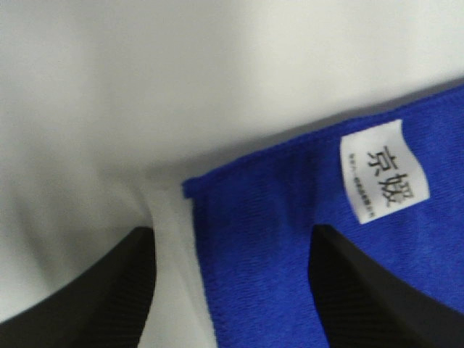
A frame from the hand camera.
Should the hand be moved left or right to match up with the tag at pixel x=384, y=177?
Right.
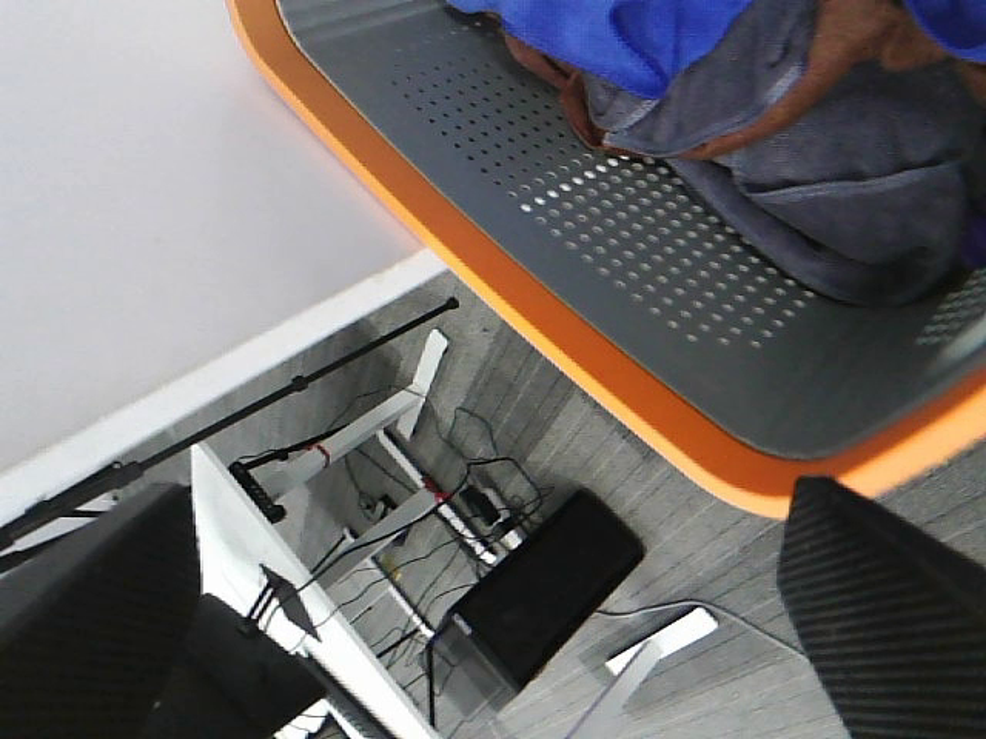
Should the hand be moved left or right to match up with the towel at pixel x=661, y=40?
Right.
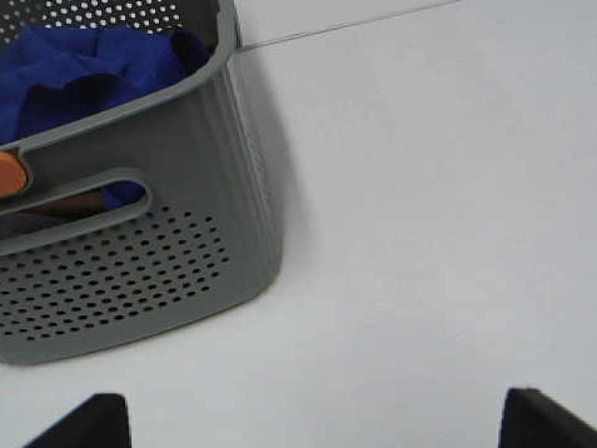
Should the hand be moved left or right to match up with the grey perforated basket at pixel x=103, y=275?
Left.
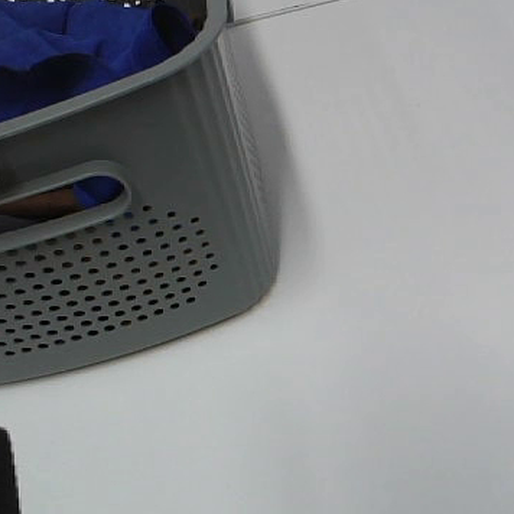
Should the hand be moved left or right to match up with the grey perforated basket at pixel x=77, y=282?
Left.
